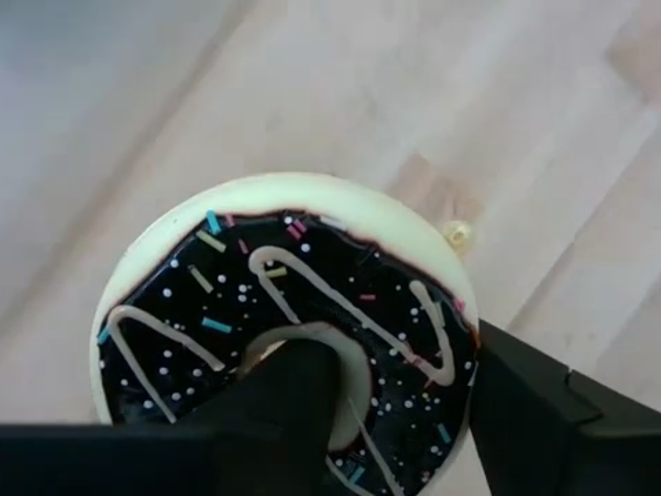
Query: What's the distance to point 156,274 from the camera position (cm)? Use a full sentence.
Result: The camera sees point 156,274 at a depth of 7.8 centimetres.
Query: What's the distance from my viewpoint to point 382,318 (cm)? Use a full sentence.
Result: Point 382,318 appears at a camera distance of 8.0 centimetres.
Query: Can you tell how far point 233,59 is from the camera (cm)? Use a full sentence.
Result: The distance from the camera to point 233,59 is 20.0 centimetres.
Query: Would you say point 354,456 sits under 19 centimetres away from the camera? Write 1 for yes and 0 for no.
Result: 1
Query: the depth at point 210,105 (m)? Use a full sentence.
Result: The distance from the camera to point 210,105 is 0.200 metres.
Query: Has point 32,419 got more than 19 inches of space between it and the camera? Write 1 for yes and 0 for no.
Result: 0
